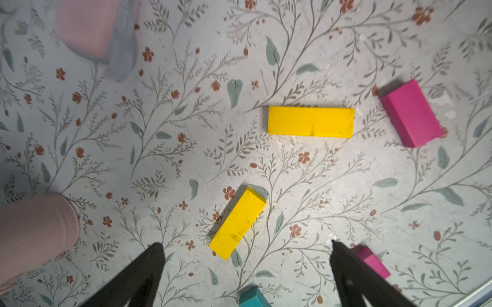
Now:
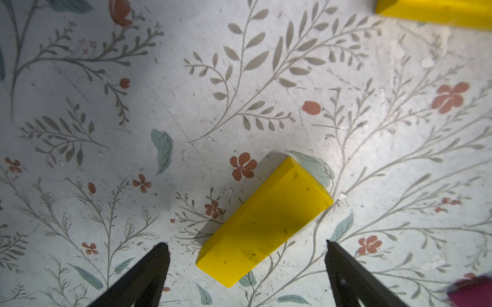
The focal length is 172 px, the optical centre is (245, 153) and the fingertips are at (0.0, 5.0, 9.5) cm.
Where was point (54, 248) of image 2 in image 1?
[132, 249]
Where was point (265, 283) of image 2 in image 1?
[247, 262]
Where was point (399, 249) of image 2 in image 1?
[311, 231]
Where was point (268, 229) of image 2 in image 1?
[240, 220]
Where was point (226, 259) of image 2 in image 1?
[223, 240]
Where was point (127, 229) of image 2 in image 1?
[173, 233]
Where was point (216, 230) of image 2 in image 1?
[218, 228]
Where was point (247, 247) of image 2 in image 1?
[232, 231]
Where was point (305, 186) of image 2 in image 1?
[252, 197]
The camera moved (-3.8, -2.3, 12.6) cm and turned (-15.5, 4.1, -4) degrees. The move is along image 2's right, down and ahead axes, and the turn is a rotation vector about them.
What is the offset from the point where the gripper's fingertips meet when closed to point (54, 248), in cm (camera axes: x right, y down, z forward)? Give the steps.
Match in image 1: (132, 249)
Lens distortion: small
Without the rotation = (132, 249) rotated by (15.5, -4.1, 4) degrees = (121, 190)
Parallax in x = 121 - 54 = 67 px
Pixels from centre = 121 - 245 = -124 px
Depth = (focal length · move right - pixels from centre · move ahead) / parallax = (172 · (-3.8) - (-124) · 12.6) / 67 = (-653.6 - (-1562.4)) / 67 = 908.8 / 67 = 13.6 cm
Right of the camera ≈ -15.1 cm
Down from the camera ≈ 7.1 cm
From the fingertips = (right, down, depth) - fingertips = (-15.1, 7.1, 13.6) - (0.0, 5.0, 9.5) = (-15.1, 2.1, 4.1) cm
Is that point where the fingertips would close? no
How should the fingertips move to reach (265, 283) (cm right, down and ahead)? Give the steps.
Match in image 1: (247, 262)
Lens distortion: small
Without the rotation = (247, 262) rotated by (15.5, -4.1, 4) degrees = (230, 205)
Parallax in y = 205 - 283 = -78 px
Pixels from centre = 205 - 153 = 52 px
Depth = (focal length · move down - pixels from centre · move ahead) / parallax = (172 · (-2.3) - 52 · 12.6) / (-78) = (-395.6 - 655.2) / (-78) = -1050.8 / (-78) = 13.5 cm
Right of the camera ≈ 1.5 cm
Down from the camera ≈ 9.5 cm
From the fingertips = (right, down, depth) - fingertips = (1.5, 9.5, 13.5) - (0.0, 5.0, 9.5) = (1.5, 4.5, 4.0) cm
Is that point where the fingertips would close? no
